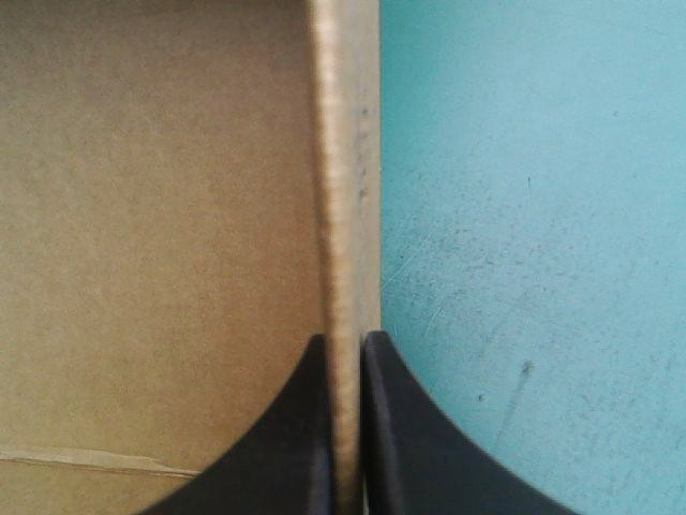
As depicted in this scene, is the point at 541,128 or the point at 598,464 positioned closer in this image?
the point at 598,464

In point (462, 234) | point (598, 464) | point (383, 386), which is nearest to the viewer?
point (383, 386)

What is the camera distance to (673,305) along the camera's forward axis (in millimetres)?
366

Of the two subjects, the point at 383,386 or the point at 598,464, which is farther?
the point at 598,464

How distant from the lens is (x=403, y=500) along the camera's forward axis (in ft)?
0.202

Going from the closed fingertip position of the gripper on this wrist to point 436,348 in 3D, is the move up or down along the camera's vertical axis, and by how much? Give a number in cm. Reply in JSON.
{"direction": "down", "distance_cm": 5.2}

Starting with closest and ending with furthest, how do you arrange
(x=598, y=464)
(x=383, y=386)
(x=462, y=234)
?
(x=383, y=386) → (x=598, y=464) → (x=462, y=234)

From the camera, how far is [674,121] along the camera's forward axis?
411mm

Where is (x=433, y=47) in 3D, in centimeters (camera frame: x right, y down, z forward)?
(8.2, -16.5, 47.4)

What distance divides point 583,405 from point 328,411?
12.83 inches

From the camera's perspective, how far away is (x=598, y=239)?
1.282ft

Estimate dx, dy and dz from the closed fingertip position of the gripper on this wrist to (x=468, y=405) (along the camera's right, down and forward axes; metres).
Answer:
(0.086, 0.087, 0.246)

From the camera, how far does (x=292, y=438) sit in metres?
0.078

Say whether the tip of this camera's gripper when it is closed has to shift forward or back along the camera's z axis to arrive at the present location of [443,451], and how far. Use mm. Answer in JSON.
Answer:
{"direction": "back", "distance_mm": 48}

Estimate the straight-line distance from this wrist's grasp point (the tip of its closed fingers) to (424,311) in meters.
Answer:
0.282

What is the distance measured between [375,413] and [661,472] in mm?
338

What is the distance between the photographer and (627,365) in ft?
1.177

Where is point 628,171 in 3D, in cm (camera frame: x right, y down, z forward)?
(21.7, -4.6, 40.4)

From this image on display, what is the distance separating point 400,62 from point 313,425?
0.439 meters

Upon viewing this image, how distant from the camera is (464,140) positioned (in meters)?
0.439

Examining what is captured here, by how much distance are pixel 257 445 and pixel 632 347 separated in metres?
0.357

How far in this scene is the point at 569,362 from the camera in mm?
366

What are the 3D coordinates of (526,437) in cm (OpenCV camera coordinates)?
(12.3, 13.6, 35.5)

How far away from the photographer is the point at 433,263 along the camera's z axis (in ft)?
1.338

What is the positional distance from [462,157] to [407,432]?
377 mm

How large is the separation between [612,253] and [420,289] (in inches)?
5.48

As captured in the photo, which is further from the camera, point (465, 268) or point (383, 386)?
point (465, 268)
